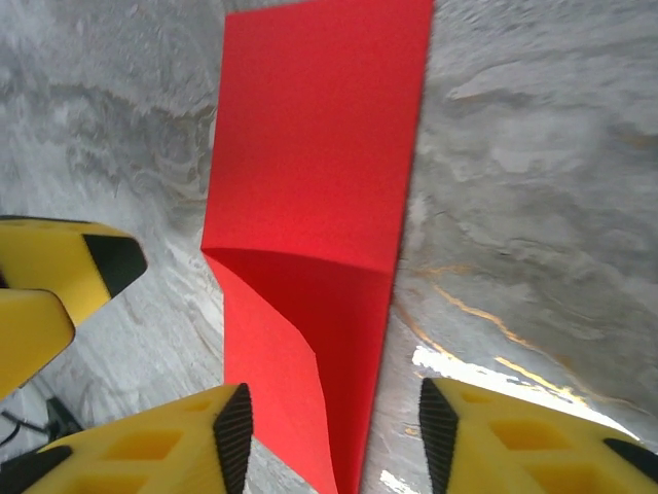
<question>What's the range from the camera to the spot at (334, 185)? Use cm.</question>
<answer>about 14.0 cm</answer>
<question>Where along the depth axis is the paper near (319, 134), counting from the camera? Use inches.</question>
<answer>about 5.6 in</answer>
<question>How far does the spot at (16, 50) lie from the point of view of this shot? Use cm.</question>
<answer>about 37.9 cm</answer>
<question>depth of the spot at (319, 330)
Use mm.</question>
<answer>about 153 mm</answer>
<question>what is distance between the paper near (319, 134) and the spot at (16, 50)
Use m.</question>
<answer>about 0.405 m</answer>
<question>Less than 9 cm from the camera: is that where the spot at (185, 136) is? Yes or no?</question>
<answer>no</answer>
